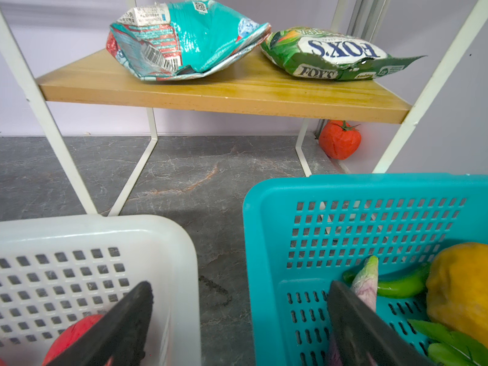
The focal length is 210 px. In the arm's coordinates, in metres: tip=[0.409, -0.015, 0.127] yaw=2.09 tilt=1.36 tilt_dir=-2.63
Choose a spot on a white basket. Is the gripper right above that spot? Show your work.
White basket: at (70, 228)
Spot straight below the gripper: (232, 361)
Error right in the image ≈ -0.105 m
Error up in the image ≈ 0.040 m
Image right, in the arm's axes = (cos(yaw), sin(yaw)) = (cos(2.09), sin(2.09)) = (-0.496, 0.868)
Image up, in the arm's axes = (-sin(yaw), cos(yaw)) = (-0.868, -0.496)
Move = error right × image right + error up × image up = -0.105 × (-0.496, 0.868) + 0.040 × (-0.868, -0.496) = (0.017, -0.111) m
New position = tip + move = (0.409, -0.015) + (0.017, -0.111) = (0.426, -0.126) m
Distance to move = √(0.017² + (-0.111)²) = 0.112 m
Lined up (within 0.02 m)? 0.112 ≥ 0.02, so no
